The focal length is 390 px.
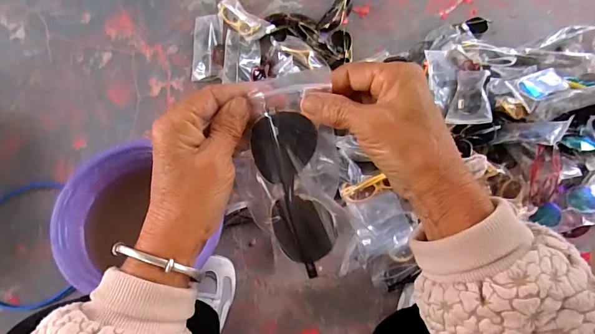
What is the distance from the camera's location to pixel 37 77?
3.162 ft

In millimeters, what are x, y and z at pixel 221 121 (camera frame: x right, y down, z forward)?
(-52, -32, 272)

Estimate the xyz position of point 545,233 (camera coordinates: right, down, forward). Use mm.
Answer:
(158, 43, 250)

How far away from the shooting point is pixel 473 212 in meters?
0.242

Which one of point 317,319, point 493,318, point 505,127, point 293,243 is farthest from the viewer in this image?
point 505,127

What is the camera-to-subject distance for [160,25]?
3.352 ft

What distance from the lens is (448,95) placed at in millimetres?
846

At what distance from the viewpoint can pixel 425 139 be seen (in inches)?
9.39

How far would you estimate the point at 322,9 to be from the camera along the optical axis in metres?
1.039

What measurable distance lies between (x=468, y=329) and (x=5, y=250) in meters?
0.878

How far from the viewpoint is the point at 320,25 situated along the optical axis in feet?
3.237

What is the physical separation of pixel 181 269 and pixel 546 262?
8.77 inches

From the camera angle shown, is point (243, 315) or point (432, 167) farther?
point (243, 315)

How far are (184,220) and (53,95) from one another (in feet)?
2.870

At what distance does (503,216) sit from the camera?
23.8cm

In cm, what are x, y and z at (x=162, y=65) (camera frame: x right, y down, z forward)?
(-33.0, -25.0, 96.1)

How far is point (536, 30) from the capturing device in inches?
37.65

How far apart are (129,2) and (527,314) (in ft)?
3.752

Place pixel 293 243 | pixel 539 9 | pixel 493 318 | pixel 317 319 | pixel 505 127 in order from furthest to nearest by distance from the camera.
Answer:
pixel 539 9
pixel 505 127
pixel 317 319
pixel 293 243
pixel 493 318

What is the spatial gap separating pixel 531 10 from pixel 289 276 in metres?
0.906

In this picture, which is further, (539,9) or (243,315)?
(539,9)

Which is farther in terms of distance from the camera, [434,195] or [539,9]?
[539,9]

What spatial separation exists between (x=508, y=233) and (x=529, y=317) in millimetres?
47
